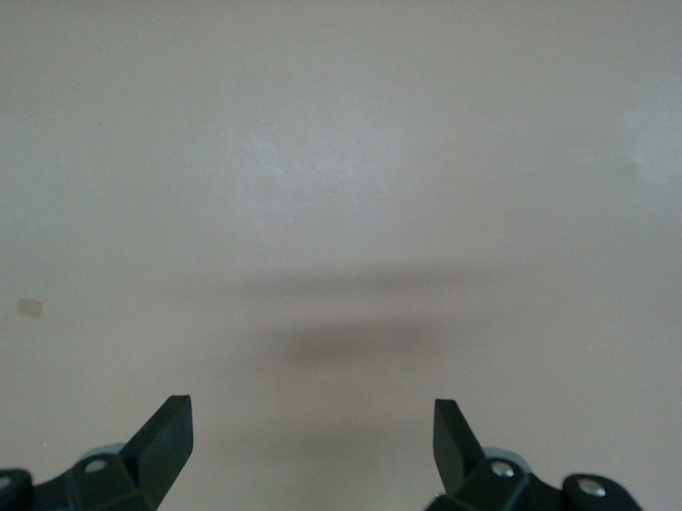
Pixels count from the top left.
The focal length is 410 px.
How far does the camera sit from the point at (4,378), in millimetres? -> roughly 554 millimetres
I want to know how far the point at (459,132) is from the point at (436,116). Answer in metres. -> roughly 0.038 metres
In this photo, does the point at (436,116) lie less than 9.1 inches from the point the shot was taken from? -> no
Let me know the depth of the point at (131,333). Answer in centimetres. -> roughly 55.5 centimetres
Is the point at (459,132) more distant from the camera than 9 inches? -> yes
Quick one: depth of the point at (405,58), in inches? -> roughly 20.9 inches
